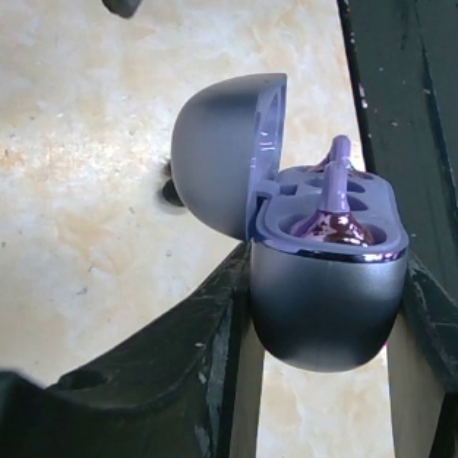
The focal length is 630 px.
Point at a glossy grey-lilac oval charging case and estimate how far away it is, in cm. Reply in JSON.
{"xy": [328, 284], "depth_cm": 10.0}
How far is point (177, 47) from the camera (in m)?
0.36
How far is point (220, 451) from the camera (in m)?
0.07
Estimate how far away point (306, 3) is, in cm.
41.9
